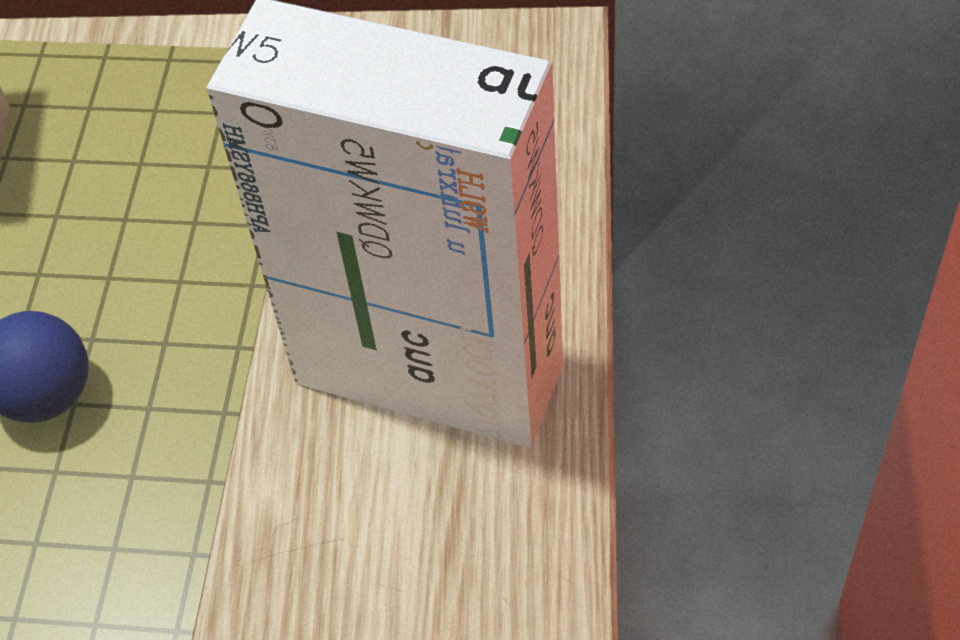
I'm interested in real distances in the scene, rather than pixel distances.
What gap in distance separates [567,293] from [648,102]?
92.0cm

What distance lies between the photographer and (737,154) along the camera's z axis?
4.788ft

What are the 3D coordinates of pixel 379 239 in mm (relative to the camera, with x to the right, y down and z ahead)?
(-30, -24, 493)

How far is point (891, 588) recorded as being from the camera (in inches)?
39.43

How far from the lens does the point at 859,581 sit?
3.681ft

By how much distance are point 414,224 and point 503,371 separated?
7.5 cm

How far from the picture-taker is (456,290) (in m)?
0.50

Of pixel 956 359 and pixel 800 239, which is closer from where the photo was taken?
pixel 956 359

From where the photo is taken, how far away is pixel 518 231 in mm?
468

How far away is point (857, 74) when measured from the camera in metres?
1.50

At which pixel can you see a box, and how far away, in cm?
(400,213), 47.7 cm

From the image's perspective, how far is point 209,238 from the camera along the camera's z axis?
631 millimetres

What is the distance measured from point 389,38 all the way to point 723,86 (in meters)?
1.08

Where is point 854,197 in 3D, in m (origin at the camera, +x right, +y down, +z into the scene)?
(0.327, -0.107, 1.425)

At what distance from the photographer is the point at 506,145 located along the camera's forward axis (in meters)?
0.44

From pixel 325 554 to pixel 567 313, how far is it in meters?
0.13

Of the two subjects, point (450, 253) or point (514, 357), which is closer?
point (450, 253)

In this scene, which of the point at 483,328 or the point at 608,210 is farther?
the point at 608,210
